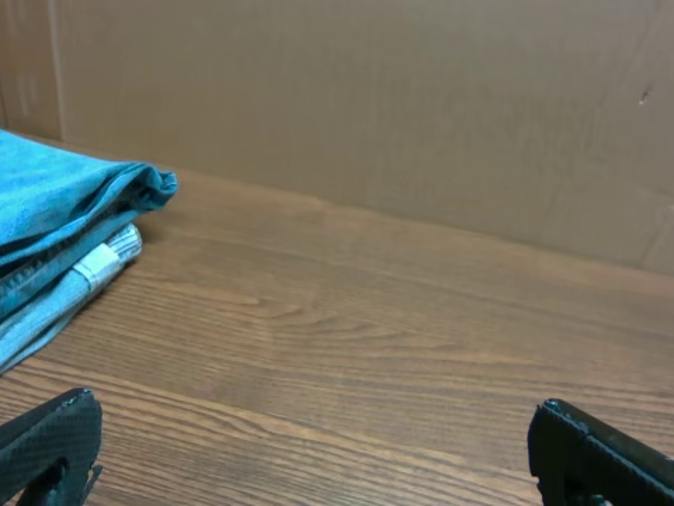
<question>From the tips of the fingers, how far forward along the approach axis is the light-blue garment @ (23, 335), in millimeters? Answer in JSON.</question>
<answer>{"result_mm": 175}</answer>
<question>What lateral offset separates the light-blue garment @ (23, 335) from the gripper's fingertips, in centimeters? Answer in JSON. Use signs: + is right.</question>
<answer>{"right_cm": -19.7}</answer>
